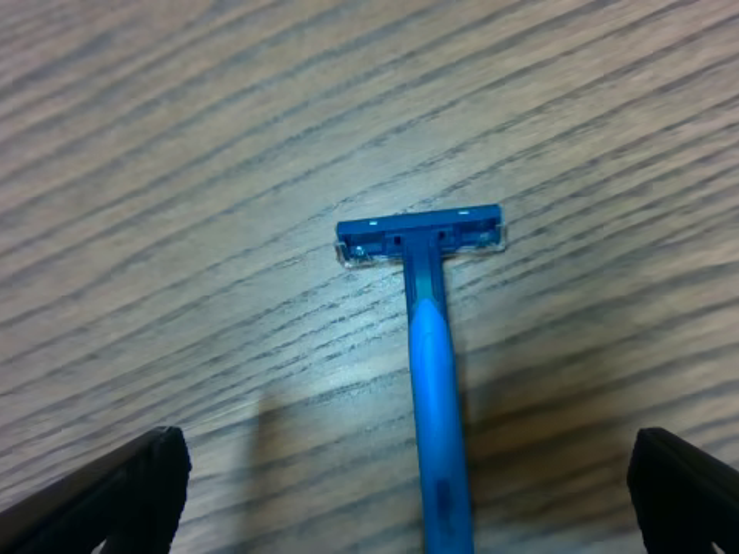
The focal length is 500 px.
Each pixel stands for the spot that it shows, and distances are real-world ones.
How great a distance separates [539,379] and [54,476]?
130mm

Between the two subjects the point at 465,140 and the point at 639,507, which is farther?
the point at 465,140

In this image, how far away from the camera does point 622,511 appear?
116 mm

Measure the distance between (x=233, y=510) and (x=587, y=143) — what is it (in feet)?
0.44

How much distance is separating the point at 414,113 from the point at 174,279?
0.08 meters

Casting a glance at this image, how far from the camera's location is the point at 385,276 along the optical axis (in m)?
0.13

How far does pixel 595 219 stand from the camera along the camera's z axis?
127mm

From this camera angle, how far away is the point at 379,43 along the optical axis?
5.58 inches

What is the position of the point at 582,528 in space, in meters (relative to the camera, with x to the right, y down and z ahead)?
(0.052, 0.061, 0.117)

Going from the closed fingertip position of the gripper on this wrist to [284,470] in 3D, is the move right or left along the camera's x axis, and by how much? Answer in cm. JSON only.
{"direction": "left", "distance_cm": 2.8}

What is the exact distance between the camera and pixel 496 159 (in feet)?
0.43

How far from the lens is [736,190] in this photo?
123 millimetres

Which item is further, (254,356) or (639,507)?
(254,356)

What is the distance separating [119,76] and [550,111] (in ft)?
0.41

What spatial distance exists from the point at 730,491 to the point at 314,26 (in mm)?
145

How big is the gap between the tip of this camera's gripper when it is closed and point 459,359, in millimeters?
39

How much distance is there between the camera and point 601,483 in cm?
11.8

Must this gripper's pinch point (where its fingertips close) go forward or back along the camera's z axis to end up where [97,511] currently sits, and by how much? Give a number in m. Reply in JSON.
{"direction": "back", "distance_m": 0.022}

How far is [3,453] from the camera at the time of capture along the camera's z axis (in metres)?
0.14

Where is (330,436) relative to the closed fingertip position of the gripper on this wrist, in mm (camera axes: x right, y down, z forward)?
(-16, 6, 34)

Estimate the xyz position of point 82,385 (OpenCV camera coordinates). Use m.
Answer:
(-0.077, 0.029, 0.140)

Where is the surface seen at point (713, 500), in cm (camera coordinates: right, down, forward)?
(4.8, 3.1, 6.6)

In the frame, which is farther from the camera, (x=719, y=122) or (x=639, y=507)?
(x=719, y=122)

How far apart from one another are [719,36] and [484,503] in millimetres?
139

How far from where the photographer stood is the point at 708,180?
124 millimetres
